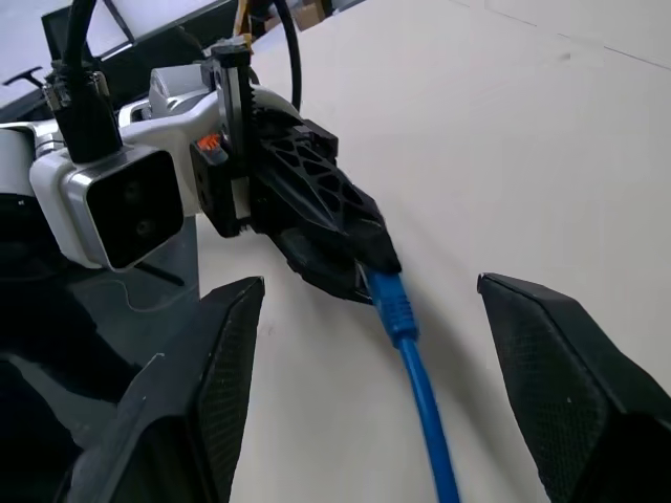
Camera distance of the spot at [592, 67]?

Roughly 32.0 centimetres from the viewpoint.

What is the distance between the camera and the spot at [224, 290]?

I'd say 8.9 centimetres.

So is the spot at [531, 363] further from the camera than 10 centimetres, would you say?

No

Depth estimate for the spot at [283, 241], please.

About 16.5 centimetres from the camera.

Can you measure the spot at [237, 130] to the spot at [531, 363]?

Around 12.5 centimetres.

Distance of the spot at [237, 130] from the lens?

Roughly 15.5 centimetres.

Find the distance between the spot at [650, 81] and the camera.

Somewhere near 28.5 centimetres.

